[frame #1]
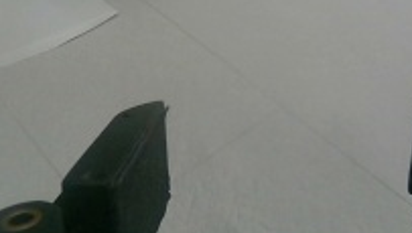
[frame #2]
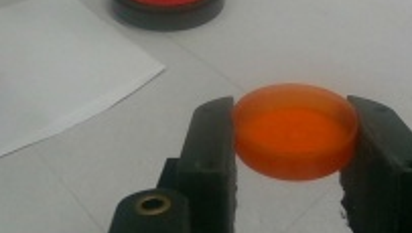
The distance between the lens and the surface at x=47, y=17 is 26.0 cm.
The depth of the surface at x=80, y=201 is 17.5 cm.
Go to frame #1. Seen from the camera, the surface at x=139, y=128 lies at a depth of 8.6 cm.
